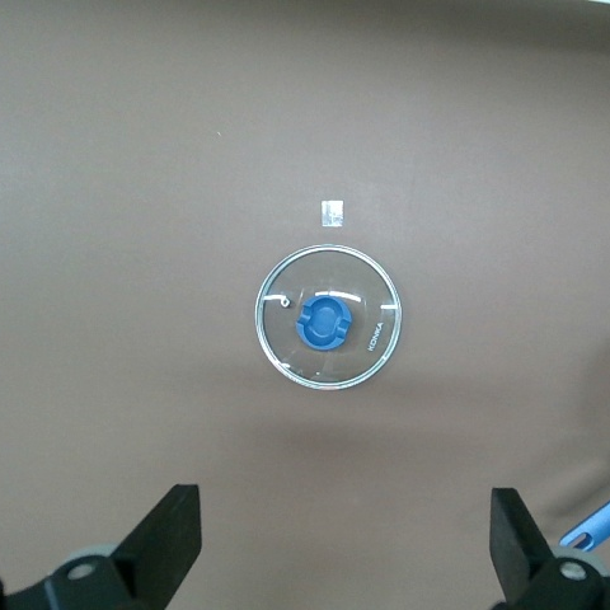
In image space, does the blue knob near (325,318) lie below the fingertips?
No.
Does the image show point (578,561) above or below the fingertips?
In the image, point (578,561) is below the fingertips.
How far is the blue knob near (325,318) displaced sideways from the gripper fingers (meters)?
Just about 0.05 m left.
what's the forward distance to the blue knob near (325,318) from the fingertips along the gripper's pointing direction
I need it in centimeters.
That'd be 38 cm.
